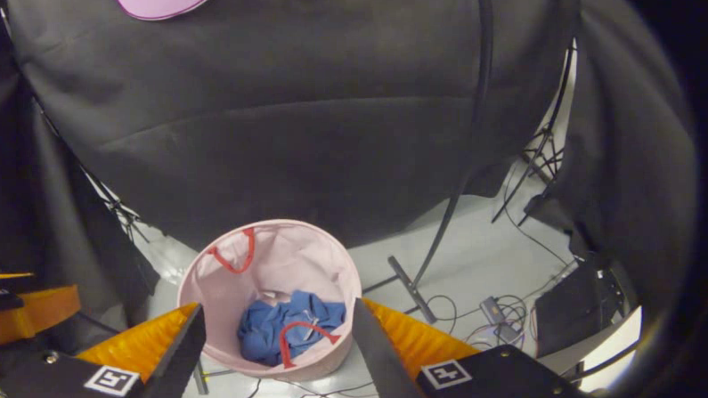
What's the distance from my viewpoint to the point at <101, 286>? In centimetres, please. Round it. Answer in a sentence.
Relative to the camera, the point at <101, 286> sits at a depth of 63 centimetres.

Which is closest to the camera between the point at <192, 244> and the point at <163, 69>? Answer in a sentence.
Measured from the camera, the closer of the point at <192, 244> and the point at <163, 69> is the point at <163, 69>.

Kindly provide the distance between the point at <488, 215> and the point at <348, 184>. In centimetres, please. Round it. Answer in a sentence.
A straight line from the point at <488, 215> to the point at <348, 184> would be 76 centimetres long.

distance camera the point at <158, 306>
In centimetres, please. Round it. Answer in a sentence.
The image puts the point at <158, 306> at a depth of 86 centimetres.

How far does the point at <348, 184> lie from the point of view of this shot? In centimetres, please. Round it. Answer in a sentence.
The distance from the camera to the point at <348, 184> is 84 centimetres.

Give the depth of the point at <401, 382> relative to the camera. In centimetres, please. Round it. Answer in a sentence.
The camera sees the point at <401, 382> at a depth of 8 centimetres.

